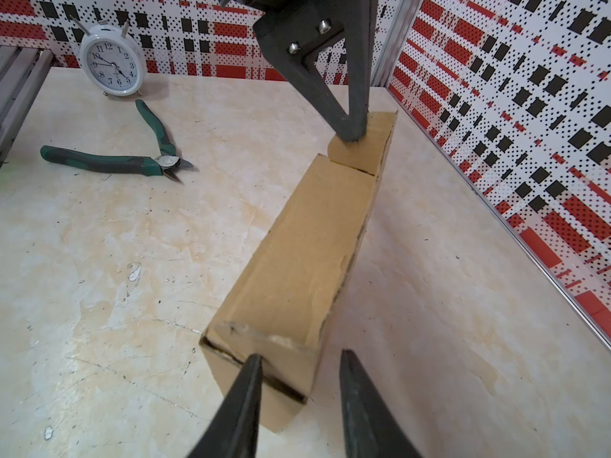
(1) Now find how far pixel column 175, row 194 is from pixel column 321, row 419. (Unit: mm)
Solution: 294mm.
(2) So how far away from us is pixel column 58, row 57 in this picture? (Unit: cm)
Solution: 47.3cm.
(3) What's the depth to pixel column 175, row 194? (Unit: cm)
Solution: 33.6cm.
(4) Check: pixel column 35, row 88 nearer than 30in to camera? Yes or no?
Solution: Yes.
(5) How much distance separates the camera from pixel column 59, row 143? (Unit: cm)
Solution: 34.2cm.
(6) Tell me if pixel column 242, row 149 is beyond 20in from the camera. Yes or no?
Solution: No.
